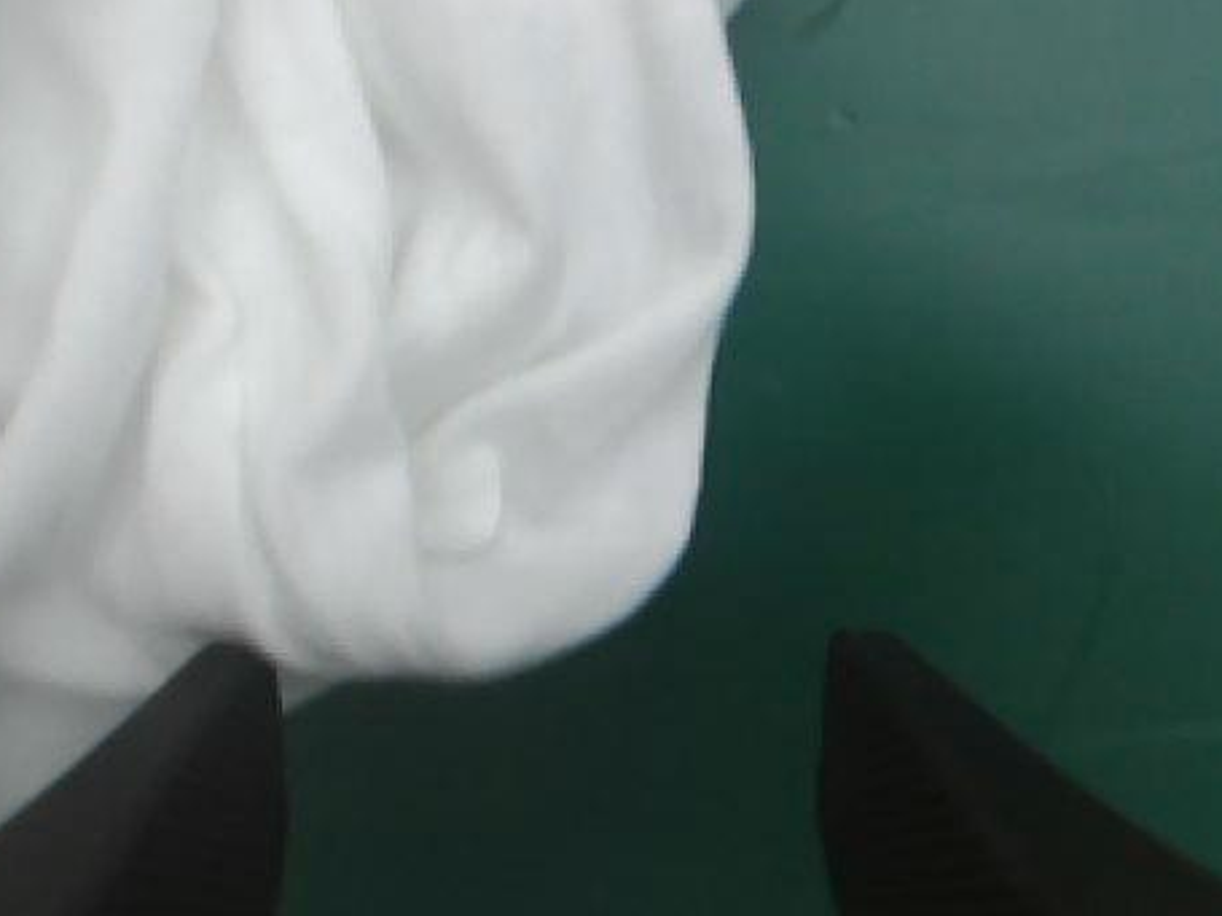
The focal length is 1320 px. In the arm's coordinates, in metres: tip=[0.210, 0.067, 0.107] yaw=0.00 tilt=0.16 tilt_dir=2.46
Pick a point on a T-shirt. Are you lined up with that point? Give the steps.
T-shirt: at (205, 235)
Spot straight below the gripper: (568, 593)
Offset right in the image ≈ -0.030 m
Offset up in the image ≈ 0.045 m
Image right, in the arm's axes = (cos(yaw), sin(yaw)) = (cos(0.00), sin(0.00)) = (1.000, 0.000)
Image up, in the arm's axes = (-sin(yaw), cos(yaw)) = (0.000, 1.000)
Move = offset right × image right + offset up × image up = -0.030 × (1.000, 0.000) + 0.045 × (0.000, 1.000) = (-0.030, 0.045) m
New position = tip + move = (0.210, 0.067) + (-0.030, 0.045) = (0.180, 0.112) m
Length of the move = √((-0.030)² + 0.045²) = 0.054 m
Lined up (within 0.02 m)? 0.054 ≥ 0.02, so no
